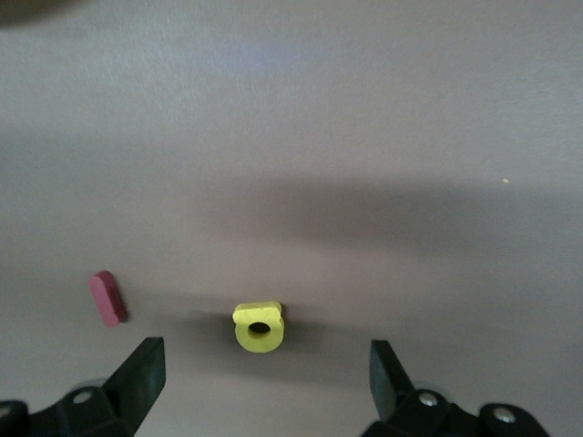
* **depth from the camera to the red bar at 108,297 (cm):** 17.6
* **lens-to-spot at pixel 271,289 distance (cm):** 17.9
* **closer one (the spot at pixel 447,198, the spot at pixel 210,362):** spot at pixel 447,198
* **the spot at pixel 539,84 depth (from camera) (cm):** 15.3
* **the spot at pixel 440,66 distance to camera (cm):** 15.2
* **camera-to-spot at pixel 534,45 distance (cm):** 14.9
